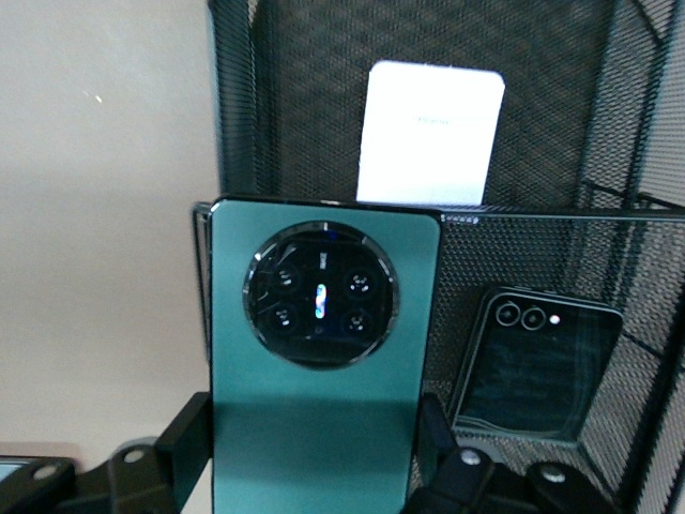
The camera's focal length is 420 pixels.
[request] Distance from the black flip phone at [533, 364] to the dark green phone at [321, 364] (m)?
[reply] The real-world distance between the dark green phone at [321, 364] and the black flip phone at [533, 364] is approximately 0.133 meters.
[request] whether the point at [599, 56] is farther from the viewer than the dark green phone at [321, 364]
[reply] Yes.
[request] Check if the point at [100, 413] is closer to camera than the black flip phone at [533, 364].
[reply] No.
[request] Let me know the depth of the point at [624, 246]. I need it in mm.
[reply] The point at [624, 246] appears at a camera distance of 260 millimeters.
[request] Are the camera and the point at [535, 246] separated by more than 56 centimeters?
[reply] No.
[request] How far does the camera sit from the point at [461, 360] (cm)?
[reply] The estimated depth of the point at [461, 360] from the camera is 22.2 centimeters.
